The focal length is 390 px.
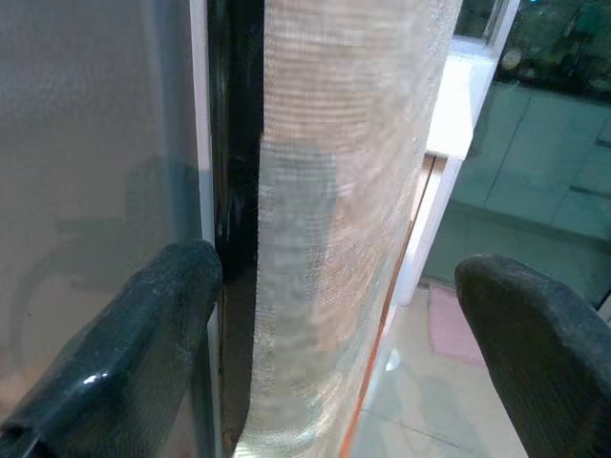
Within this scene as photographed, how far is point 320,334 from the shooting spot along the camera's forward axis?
0.121 m

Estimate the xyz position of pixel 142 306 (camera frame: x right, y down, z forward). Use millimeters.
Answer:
(-28, 13, 65)

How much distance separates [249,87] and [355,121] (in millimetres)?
25

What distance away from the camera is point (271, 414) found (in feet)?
0.436

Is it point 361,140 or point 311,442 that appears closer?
point 361,140

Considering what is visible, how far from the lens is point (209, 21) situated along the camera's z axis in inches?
2.72

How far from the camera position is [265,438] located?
139mm

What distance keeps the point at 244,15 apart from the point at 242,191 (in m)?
0.033

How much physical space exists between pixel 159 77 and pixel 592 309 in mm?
98

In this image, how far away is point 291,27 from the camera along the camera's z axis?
0.071m

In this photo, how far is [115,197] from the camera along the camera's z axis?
0.105m

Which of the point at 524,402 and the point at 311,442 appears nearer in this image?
the point at 524,402

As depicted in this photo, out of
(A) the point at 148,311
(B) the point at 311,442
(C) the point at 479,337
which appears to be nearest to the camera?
(A) the point at 148,311

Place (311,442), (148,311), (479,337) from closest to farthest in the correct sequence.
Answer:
(148,311) → (479,337) → (311,442)

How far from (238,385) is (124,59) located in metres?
0.095

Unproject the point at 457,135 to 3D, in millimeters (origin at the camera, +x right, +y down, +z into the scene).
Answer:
(233, -151, 602)

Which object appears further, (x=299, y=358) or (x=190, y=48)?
(x=299, y=358)

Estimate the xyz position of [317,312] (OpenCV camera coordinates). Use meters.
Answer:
(0.003, 0.023, 0.113)

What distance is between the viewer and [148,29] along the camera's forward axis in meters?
0.079

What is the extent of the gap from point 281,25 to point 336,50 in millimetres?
11

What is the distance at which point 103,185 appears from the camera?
10.3cm

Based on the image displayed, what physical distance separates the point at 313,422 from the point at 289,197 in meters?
0.106

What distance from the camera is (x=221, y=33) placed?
0.069 meters
